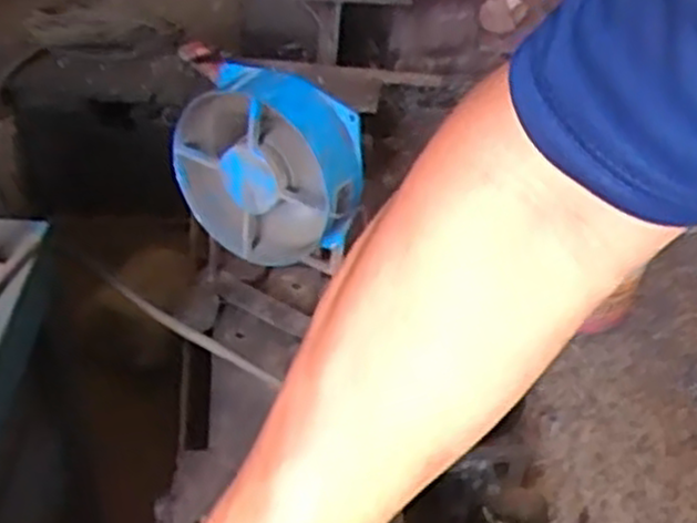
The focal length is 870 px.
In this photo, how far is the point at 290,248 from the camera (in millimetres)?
1009

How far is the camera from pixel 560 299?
338 millimetres

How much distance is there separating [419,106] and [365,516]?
1978mm

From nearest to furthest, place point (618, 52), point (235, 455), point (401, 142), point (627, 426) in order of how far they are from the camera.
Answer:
point (618, 52) → point (235, 455) → point (627, 426) → point (401, 142)

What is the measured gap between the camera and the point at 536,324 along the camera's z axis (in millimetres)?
344

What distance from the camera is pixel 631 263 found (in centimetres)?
33.2

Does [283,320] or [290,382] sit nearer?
[290,382]

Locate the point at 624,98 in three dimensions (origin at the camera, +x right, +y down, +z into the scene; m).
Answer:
(0.088, -0.052, 0.276)

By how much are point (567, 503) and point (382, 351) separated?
1212 mm

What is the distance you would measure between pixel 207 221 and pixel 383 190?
3.731ft

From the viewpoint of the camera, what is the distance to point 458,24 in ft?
7.93

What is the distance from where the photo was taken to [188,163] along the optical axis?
3.121 ft

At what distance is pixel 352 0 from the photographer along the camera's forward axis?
83.85 inches

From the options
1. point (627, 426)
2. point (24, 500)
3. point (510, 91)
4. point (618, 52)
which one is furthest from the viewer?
point (627, 426)

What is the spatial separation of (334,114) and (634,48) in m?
0.64

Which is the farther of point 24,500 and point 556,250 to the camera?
point 24,500

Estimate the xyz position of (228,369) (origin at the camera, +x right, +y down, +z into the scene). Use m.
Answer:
(-0.140, 0.127, 1.019)

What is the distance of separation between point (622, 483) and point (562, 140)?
1324 mm

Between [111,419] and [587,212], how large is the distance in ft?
3.80

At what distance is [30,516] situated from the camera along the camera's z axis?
2.871 feet

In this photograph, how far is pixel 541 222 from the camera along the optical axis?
32.2cm

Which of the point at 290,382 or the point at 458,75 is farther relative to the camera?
the point at 458,75

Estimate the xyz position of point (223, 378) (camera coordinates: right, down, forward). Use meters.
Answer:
(-0.146, 0.137, 1.018)
